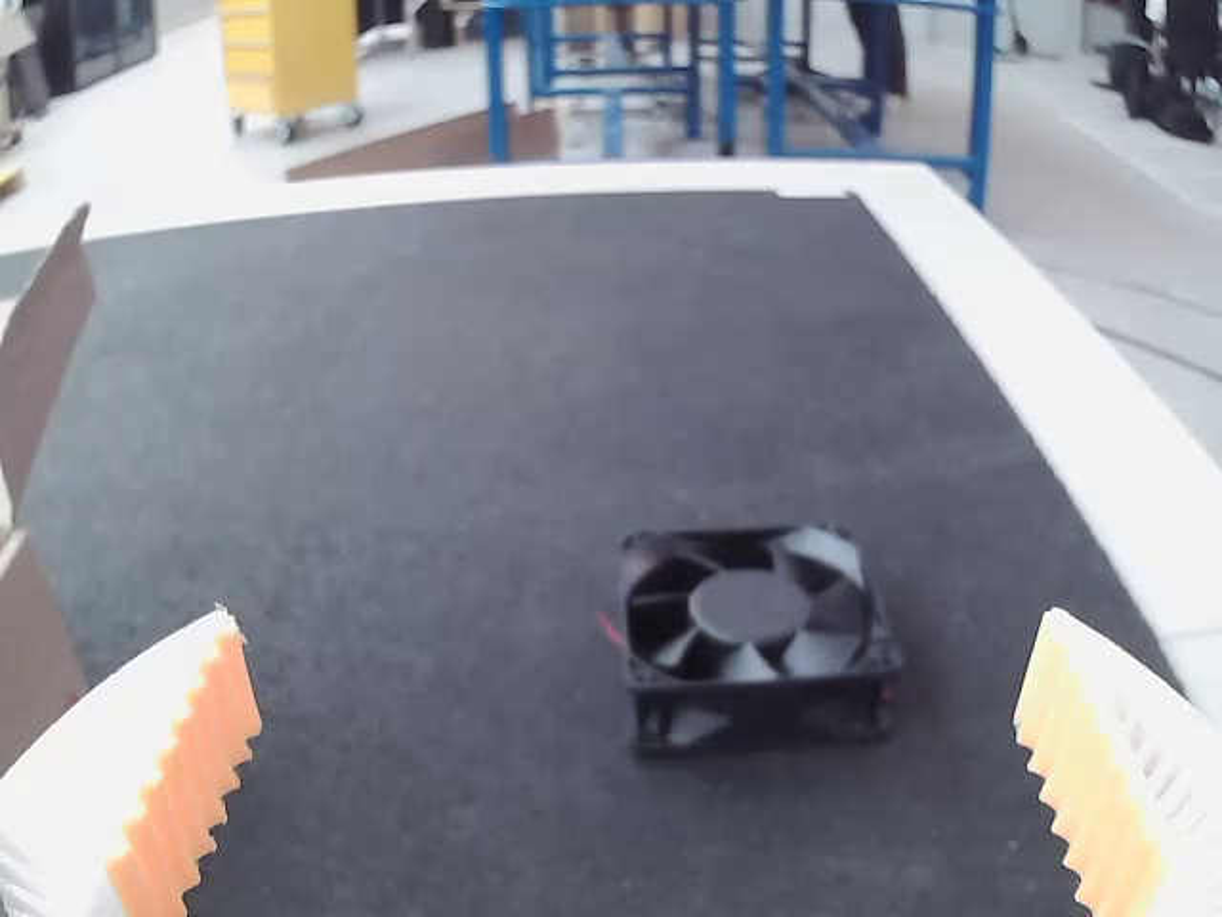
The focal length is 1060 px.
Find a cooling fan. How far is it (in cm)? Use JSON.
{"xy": [758, 633], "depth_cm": 36.0}
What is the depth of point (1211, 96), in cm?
552.1
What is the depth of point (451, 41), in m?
6.73
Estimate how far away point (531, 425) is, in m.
0.56
